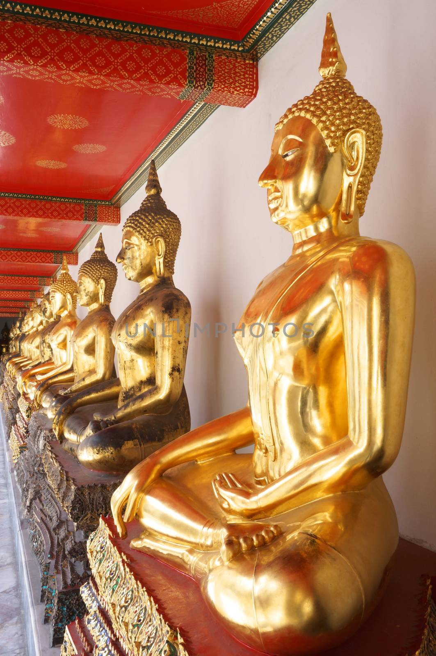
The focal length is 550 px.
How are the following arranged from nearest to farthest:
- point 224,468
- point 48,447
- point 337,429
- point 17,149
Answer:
1. point 337,429
2. point 224,468
3. point 48,447
4. point 17,149

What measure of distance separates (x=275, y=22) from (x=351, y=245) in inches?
52.2

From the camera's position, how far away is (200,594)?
1223 millimetres

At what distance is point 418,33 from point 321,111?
0.44 metres

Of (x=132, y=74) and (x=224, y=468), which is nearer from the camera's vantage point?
(x=224, y=468)

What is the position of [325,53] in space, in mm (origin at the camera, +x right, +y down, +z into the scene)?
(297, -761, 1519)

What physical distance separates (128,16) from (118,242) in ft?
9.55

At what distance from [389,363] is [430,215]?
58 cm

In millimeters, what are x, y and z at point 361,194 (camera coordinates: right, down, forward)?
(378, -351, 1442)

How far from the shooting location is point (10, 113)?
304 cm

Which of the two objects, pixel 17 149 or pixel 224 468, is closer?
pixel 224 468

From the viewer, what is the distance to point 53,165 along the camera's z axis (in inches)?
156

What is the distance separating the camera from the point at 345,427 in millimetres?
1326

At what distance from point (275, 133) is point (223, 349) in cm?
143

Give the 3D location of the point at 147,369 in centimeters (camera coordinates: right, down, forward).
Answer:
(-32, 19, 250)

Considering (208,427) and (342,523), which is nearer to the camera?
(342,523)

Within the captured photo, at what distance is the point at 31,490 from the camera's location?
3336mm

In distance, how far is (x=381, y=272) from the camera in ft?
3.89

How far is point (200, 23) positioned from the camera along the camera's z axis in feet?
7.27

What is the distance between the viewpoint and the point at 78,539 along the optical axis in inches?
90.1

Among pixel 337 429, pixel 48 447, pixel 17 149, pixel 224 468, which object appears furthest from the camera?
pixel 17 149

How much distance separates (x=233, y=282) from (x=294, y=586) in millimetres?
1913

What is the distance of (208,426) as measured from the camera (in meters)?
1.64
